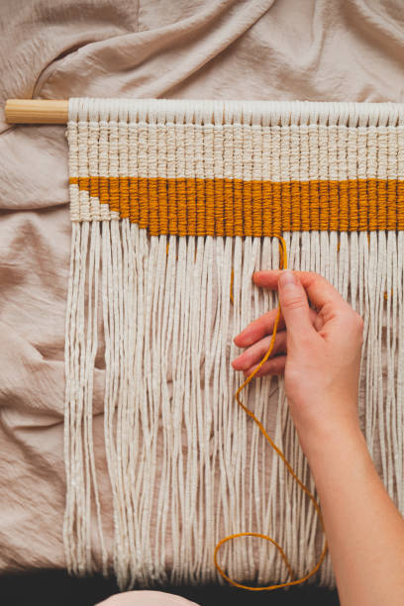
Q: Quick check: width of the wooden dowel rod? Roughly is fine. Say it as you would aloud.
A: Twenty-two millimetres.
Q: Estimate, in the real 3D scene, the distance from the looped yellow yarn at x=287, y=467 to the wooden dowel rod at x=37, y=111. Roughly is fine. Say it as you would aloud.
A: Four hundred millimetres.
